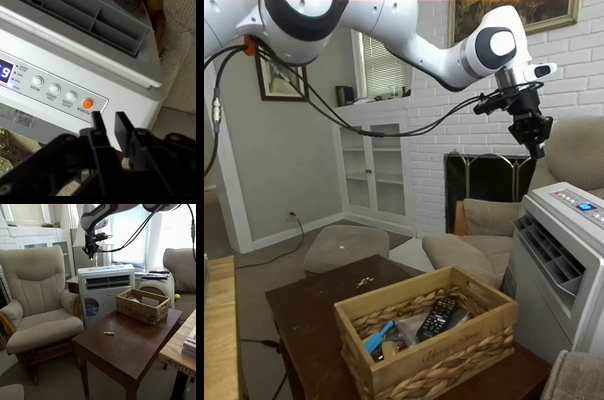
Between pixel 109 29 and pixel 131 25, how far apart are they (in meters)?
0.035

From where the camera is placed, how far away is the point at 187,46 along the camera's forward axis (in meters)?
0.650

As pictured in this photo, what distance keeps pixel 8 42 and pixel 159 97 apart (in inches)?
8.76

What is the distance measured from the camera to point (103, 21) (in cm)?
30.8

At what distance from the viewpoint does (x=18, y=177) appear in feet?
0.280

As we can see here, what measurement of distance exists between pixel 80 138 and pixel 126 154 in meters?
0.035

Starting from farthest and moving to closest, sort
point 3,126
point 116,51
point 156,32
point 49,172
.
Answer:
point 156,32 → point 3,126 → point 116,51 → point 49,172

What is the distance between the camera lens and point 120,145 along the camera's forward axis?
151 mm

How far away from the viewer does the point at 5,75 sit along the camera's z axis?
25.6 centimetres

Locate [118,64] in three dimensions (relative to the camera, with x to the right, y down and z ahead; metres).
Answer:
(0.026, -0.045, 0.274)

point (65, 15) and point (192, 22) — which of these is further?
point (192, 22)

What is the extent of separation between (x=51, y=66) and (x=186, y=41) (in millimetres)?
517

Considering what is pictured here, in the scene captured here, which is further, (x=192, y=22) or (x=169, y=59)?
(x=192, y=22)

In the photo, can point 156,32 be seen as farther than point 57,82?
Yes

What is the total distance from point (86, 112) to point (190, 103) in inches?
23.79

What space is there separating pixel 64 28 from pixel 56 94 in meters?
0.088

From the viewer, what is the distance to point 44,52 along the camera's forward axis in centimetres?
25.0

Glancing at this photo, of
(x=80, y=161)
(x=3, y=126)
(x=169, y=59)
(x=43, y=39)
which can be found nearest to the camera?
(x=80, y=161)

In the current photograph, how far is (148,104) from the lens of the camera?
0.298m

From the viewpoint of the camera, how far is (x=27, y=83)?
0.867 ft

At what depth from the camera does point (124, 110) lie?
11.73 inches

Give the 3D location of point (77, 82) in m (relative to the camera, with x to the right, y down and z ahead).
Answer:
(-0.028, -0.021, 0.272)

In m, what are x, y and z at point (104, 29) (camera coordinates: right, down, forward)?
(0.009, -0.103, 0.305)
